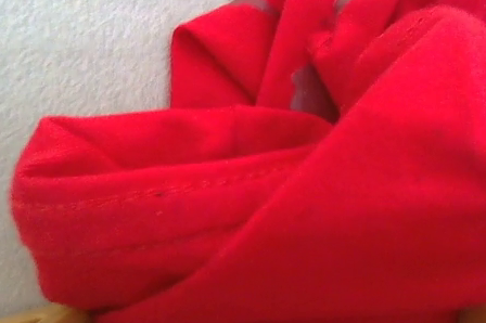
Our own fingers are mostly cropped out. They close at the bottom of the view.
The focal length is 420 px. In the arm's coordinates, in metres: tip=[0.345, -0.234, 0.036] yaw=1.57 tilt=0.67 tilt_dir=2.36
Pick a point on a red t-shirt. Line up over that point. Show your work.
Red t-shirt: pixel (282, 262)
Going straight down, the gripper lands at: (270, 315)
Gap right in the image: about -0.010 m, after correcting for the viewing angle (in raw pixels, the point is right of the landing spot)
Gap up in the image: about 0.017 m
Image right, in the arm's axes = (cos(yaw), sin(yaw)) = (cos(1.57), sin(1.57)) = (0.001, 1.000)
Image up, in the arm's axes = (-sin(yaw), cos(yaw)) = (-1.000, 0.001)
Move = gap right * image right + gap up * image up = -0.010 * (0.001, 1.000) + 0.017 * (-1.000, 0.001) = (-0.017, -0.010) m
New position = tip + move = (0.345, -0.234) + (-0.017, -0.010) = (0.328, -0.244) m
Distance to move = sqrt((-0.017)^2 + (-0.010)^2) = 0.01972 m
Lined up to begin with (within 0.02 m)? 0.01972 < 0.02, so yes
